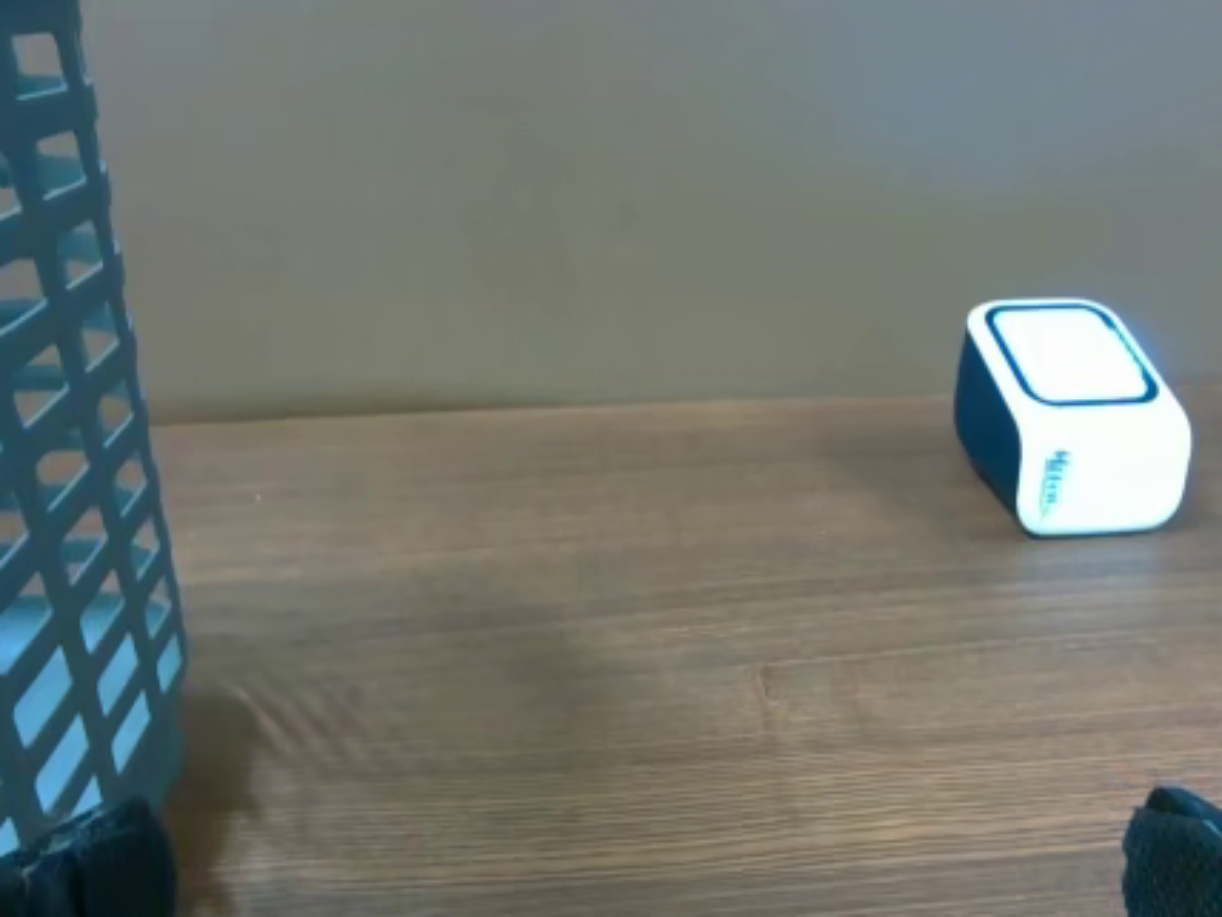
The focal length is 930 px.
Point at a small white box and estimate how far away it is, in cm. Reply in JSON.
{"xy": [1072, 427], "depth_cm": 45.0}
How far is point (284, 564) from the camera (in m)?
0.461
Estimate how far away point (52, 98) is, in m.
0.240
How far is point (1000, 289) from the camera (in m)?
0.614
